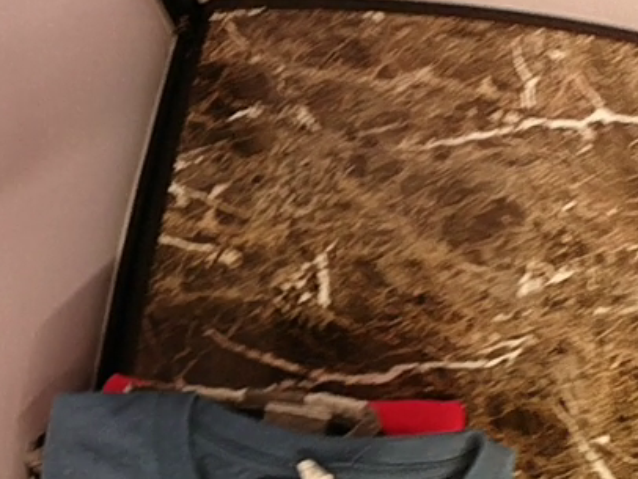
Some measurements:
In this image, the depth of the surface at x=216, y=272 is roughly 396 millimeters.
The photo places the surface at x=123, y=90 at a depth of 424 millimeters.
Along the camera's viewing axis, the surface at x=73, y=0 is 336 millimeters out.
